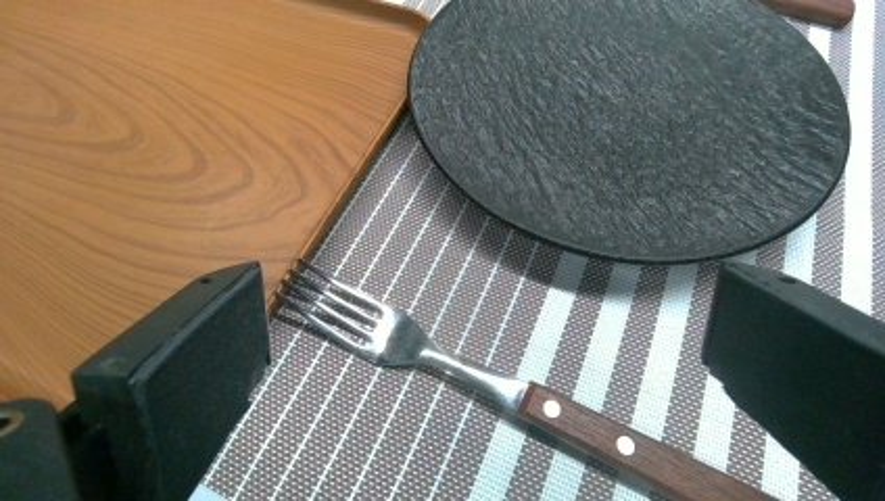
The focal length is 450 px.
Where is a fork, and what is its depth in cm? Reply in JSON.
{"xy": [372, 328], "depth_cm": 19.0}
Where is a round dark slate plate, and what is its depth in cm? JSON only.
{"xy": [631, 120], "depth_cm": 22.8}
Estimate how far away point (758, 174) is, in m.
0.204
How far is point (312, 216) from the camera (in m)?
0.214
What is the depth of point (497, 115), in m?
0.226
